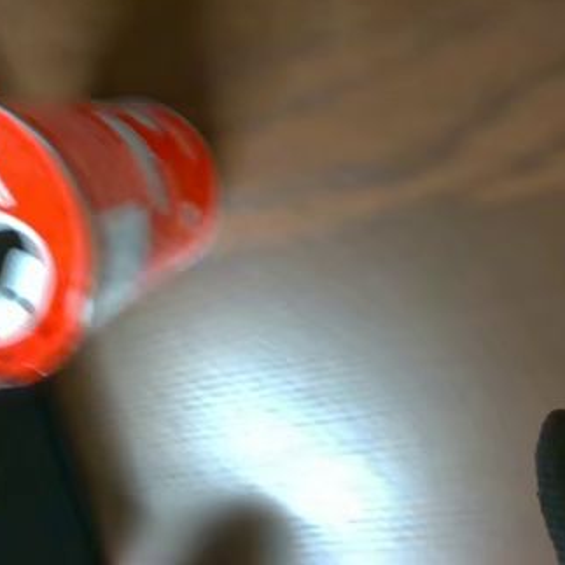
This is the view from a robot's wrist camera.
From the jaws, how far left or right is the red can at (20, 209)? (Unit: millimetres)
left 53

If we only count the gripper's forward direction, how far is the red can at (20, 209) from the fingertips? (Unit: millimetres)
48

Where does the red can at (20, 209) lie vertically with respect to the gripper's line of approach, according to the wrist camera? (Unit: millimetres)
up 26

